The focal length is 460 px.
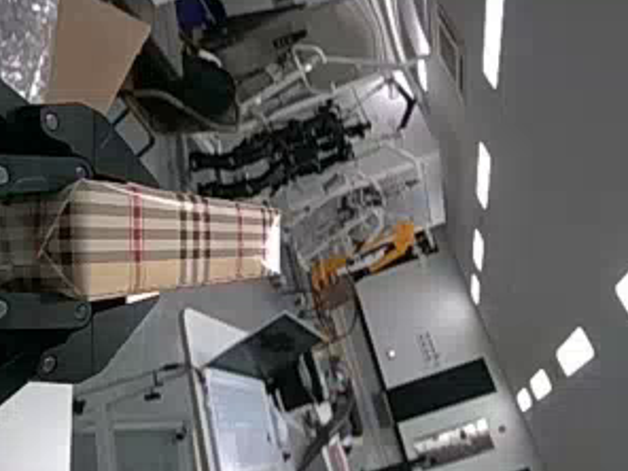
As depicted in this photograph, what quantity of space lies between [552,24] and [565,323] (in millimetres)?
2819

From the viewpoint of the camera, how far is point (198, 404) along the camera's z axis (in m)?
1.011

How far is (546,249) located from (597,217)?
1100 millimetres

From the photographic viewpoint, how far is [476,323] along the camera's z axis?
24.904 ft

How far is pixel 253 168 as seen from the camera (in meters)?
4.467

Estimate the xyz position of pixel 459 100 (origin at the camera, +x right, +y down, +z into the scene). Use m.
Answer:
(1.793, -1.661, 5.580)

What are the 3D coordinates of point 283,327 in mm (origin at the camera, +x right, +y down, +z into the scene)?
(-73, 225, 1128)

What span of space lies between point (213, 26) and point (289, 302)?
3047 millimetres

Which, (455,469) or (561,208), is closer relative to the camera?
(561,208)

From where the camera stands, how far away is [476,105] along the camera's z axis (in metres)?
5.037

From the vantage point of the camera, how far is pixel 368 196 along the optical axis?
450.0 centimetres

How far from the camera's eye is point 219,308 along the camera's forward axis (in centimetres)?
317.8

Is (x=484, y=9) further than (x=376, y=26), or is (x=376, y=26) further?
(x=376, y=26)

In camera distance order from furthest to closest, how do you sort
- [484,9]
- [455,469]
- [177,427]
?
[455,469]
[484,9]
[177,427]

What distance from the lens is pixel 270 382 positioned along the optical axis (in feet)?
4.825

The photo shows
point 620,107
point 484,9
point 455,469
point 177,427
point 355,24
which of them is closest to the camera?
point 177,427

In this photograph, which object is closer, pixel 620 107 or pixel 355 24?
pixel 620 107

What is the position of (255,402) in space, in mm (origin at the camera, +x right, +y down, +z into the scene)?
(-159, 460, 1276)

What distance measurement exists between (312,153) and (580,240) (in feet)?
7.550

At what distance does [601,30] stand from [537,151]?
4.584 ft

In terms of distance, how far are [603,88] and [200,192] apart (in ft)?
9.132

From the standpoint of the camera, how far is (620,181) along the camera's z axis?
2871 mm

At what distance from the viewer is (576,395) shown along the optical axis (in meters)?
4.675
